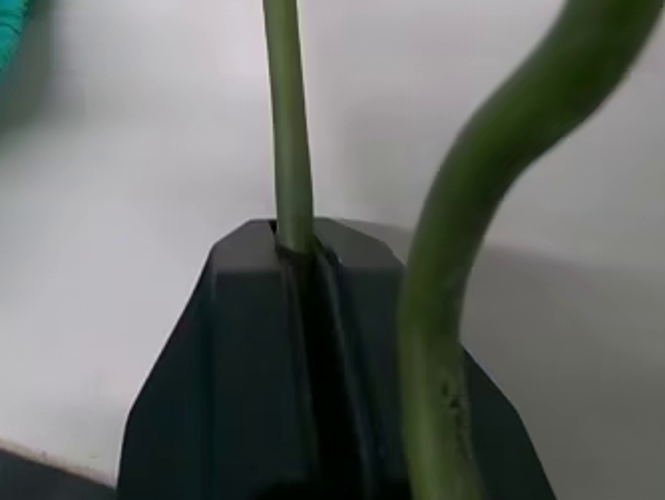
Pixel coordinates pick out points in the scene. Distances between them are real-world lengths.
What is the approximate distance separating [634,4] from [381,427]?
0.04m

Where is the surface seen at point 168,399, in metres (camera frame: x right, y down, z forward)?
(-0.014, 0.012, 0.064)

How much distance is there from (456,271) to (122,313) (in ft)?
0.20

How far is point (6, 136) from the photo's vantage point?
10.9 centimetres

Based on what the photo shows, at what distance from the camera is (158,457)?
6.1 centimetres

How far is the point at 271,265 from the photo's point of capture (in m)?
0.08

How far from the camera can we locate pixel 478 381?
2.72 inches

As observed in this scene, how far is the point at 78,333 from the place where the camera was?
0.11 meters

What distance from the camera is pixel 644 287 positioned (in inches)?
3.73

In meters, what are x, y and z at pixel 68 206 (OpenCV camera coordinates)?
(-0.038, -0.006, 0.108)

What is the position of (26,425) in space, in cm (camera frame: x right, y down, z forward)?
(-4.3, 2.5, 10.7)

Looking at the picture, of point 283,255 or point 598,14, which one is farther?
point 283,255

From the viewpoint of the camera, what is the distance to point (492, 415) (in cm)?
6.7

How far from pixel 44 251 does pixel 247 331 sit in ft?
0.17

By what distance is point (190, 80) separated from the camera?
4.20 inches

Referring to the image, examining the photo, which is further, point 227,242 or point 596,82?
point 227,242

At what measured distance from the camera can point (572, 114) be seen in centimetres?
5.2

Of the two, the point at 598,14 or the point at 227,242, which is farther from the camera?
the point at 227,242

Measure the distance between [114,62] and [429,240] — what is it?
0.07m

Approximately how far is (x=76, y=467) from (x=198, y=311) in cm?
4.9
